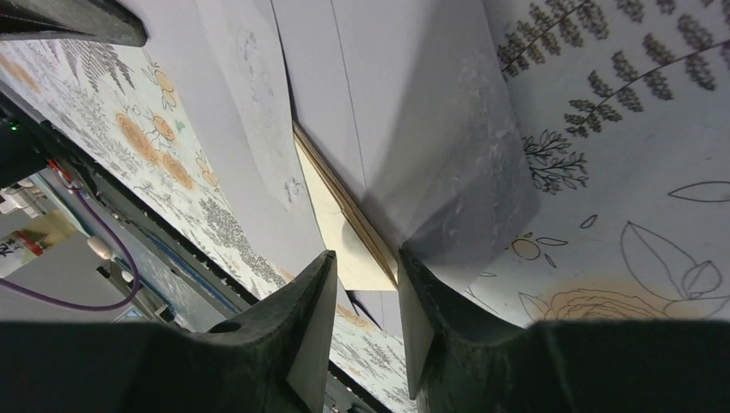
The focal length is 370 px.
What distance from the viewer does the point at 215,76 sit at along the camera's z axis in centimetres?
15.0

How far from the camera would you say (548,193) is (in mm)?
95

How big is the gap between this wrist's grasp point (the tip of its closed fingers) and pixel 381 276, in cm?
2.1

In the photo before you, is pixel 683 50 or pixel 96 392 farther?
pixel 683 50

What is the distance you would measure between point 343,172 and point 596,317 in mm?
96

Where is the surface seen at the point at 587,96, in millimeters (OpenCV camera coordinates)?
(45, -24, 76)

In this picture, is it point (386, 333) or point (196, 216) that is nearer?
point (386, 333)

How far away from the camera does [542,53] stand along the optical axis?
0.076m

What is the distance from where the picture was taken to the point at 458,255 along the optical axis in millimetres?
131

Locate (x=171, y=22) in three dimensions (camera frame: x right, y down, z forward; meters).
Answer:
(-0.077, -0.073, 0.144)

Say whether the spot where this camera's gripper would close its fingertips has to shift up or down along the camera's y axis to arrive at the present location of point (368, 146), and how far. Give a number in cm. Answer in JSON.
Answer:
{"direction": "up", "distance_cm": 3.9}

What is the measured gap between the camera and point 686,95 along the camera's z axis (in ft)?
0.218

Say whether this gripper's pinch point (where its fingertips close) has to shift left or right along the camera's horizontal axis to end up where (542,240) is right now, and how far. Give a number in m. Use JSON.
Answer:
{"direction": "right", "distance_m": 0.051}

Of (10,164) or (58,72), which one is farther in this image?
(10,164)

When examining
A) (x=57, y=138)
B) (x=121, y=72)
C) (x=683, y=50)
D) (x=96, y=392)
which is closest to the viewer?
(x=96, y=392)

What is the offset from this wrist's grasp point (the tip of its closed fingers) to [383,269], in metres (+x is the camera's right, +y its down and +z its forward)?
(0.007, 0.007, 0.008)

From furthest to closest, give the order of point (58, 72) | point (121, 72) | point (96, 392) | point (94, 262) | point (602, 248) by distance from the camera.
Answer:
1. point (94, 262)
2. point (58, 72)
3. point (121, 72)
4. point (602, 248)
5. point (96, 392)

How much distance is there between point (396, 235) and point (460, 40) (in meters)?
0.078

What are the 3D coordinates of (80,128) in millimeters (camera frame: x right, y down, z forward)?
(-258, -74, 330)

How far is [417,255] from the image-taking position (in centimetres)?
14.5

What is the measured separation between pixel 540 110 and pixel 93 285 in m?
2.643

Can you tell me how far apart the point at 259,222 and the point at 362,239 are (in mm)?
88

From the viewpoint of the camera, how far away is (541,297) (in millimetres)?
120

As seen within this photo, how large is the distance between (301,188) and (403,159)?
0.059m

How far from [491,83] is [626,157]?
0.033m

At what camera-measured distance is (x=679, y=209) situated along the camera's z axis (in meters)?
0.079

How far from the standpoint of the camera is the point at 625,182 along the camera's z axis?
8.2 cm
